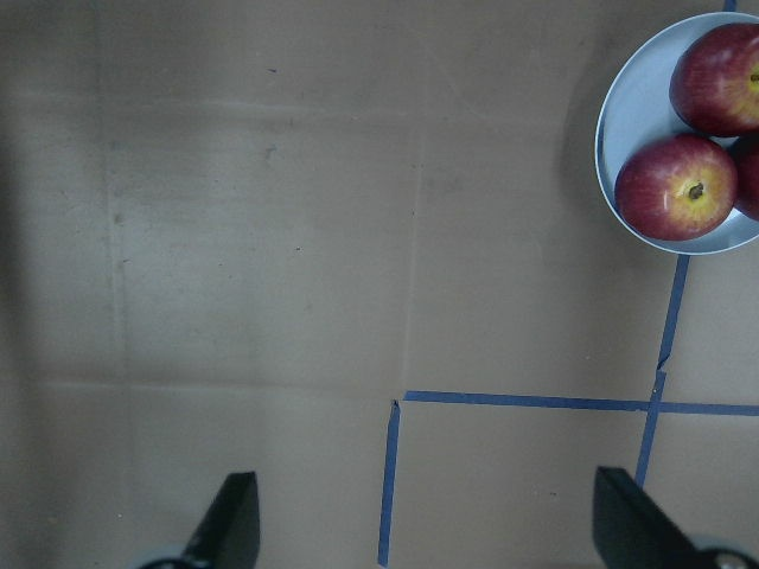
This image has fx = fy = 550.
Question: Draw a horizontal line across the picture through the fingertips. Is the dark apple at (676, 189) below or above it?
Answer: In the picture, the dark apple at (676, 189) is above the fingertips.

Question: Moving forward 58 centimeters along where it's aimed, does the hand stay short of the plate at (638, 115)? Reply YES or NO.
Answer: NO

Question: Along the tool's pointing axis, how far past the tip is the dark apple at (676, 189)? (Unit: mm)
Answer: 238 millimeters more.

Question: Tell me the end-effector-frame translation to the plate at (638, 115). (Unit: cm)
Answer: The hand-frame displacement from the fingertips to the plate at (638, 115) is 18.7 centimeters to the right, 16.3 centimeters up and 29.1 centimeters forward.

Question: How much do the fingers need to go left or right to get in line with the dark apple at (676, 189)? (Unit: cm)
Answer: 19.2 centimeters to the right, more or less.

